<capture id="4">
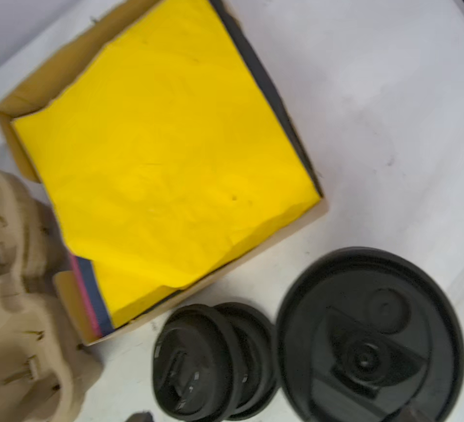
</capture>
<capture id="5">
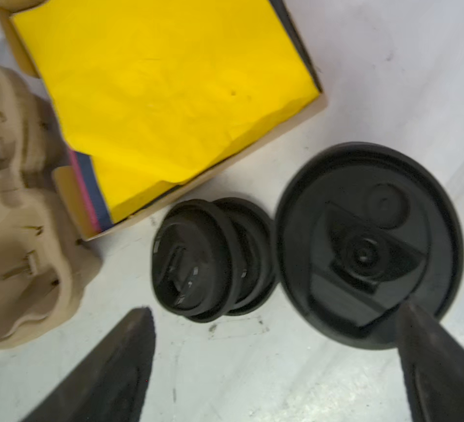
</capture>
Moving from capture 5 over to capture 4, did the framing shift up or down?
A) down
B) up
B)
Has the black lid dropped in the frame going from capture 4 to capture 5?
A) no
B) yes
A)
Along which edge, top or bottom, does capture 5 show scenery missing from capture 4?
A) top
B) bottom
B)
